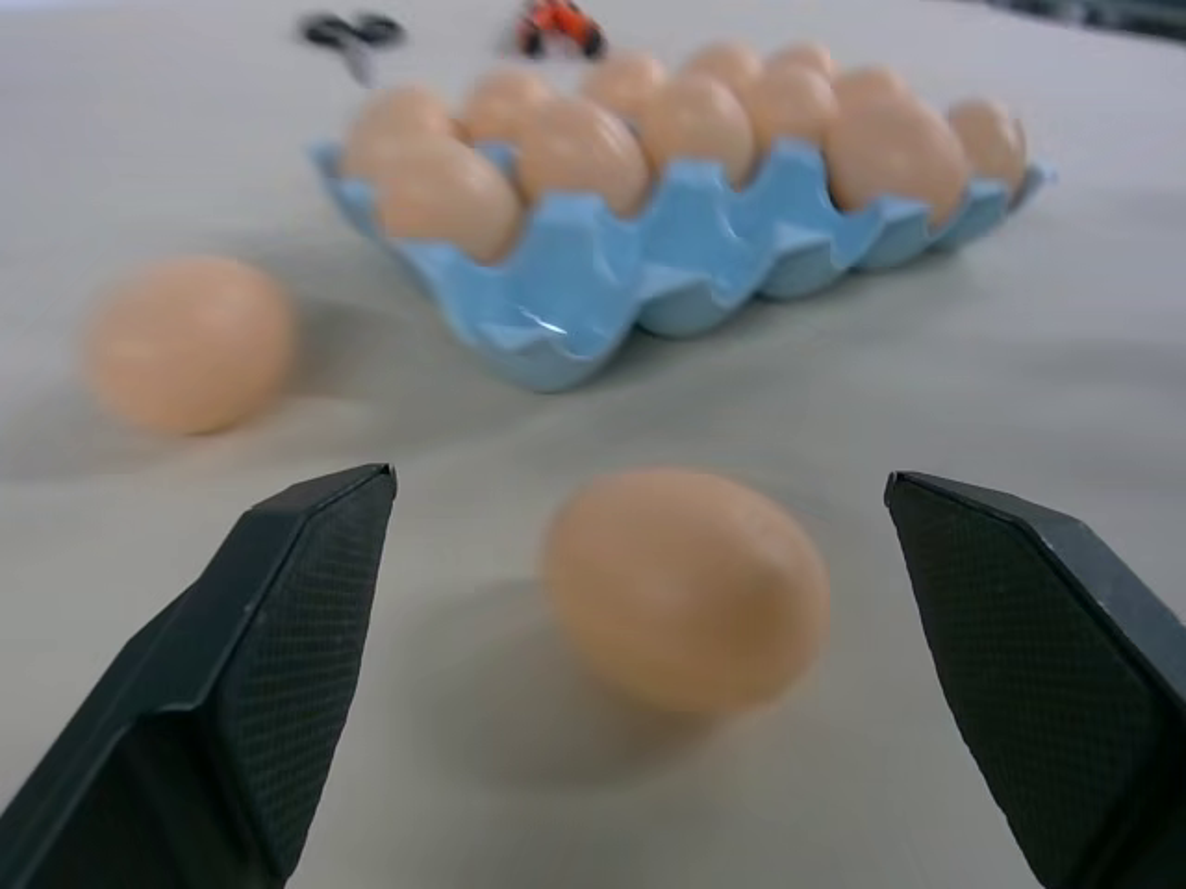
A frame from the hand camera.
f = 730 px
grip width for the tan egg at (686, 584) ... 5 centimeters
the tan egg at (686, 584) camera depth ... 12 centimeters
